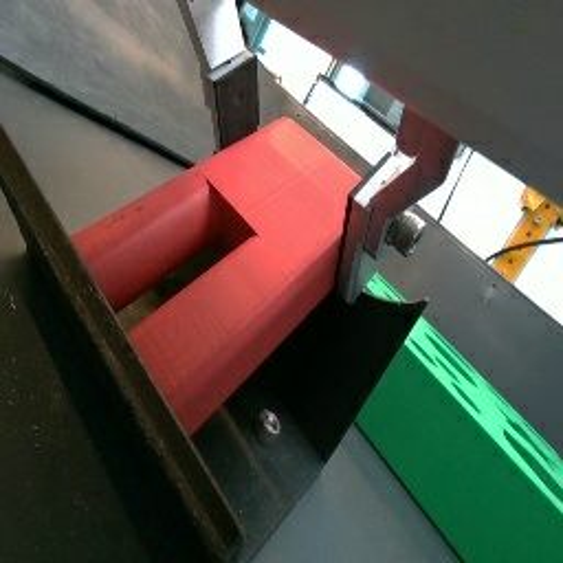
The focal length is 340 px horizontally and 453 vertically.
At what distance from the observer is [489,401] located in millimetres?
273

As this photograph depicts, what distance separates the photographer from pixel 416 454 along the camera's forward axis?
7.73 inches

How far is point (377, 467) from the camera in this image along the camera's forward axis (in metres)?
0.195

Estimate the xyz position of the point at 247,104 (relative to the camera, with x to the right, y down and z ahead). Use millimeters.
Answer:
(-13, -61, 157)

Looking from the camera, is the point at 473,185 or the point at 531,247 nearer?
the point at 531,247

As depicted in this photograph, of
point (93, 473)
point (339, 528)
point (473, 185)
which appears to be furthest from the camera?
point (473, 185)

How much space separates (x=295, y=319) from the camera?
123mm

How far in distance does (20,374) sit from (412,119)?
126 millimetres

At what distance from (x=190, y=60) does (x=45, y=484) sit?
1.399 feet

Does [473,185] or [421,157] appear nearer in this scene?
[421,157]

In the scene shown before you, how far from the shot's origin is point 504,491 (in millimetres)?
174

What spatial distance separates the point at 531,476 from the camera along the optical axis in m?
0.173

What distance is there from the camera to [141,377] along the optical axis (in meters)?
0.068

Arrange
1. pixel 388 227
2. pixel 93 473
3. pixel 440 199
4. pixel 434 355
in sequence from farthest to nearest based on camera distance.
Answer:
pixel 440 199 > pixel 434 355 > pixel 388 227 > pixel 93 473

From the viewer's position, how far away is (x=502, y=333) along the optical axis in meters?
0.484

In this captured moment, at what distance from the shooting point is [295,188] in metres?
0.133

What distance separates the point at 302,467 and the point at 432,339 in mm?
217

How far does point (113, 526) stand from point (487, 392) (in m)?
0.320

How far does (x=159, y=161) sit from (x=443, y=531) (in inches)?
12.96

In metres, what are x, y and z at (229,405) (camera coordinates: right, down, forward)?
(-0.018, 0.037, 0.135)

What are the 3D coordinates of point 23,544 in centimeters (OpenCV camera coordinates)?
(-5.3, 4.1, 7.1)

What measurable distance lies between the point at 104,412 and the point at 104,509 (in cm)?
2.5

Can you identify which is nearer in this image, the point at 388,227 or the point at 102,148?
the point at 388,227
